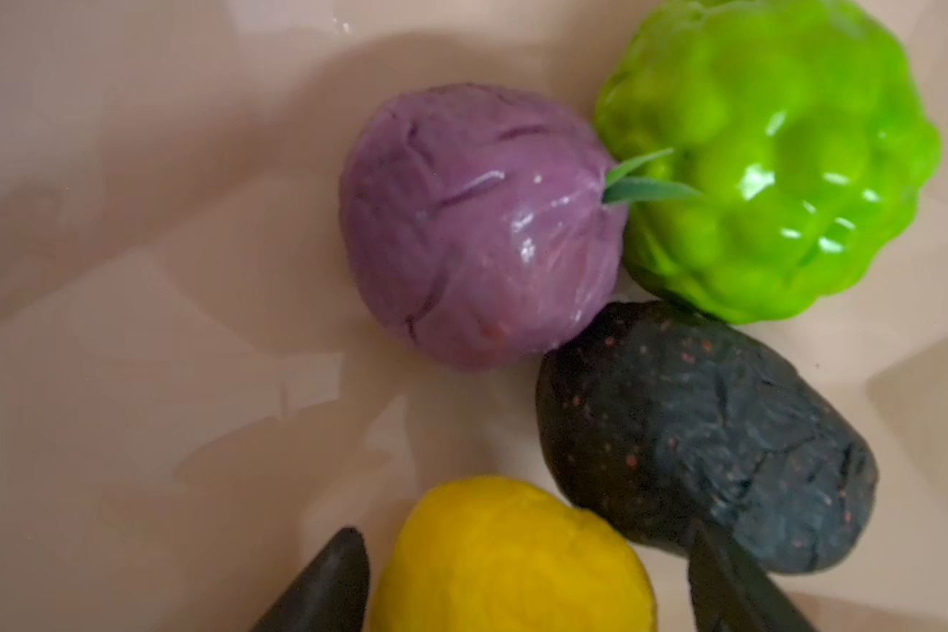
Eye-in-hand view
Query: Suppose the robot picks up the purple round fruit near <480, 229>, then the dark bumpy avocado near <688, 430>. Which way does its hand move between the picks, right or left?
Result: Right
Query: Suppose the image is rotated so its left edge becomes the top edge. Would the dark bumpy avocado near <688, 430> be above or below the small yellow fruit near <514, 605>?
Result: Below
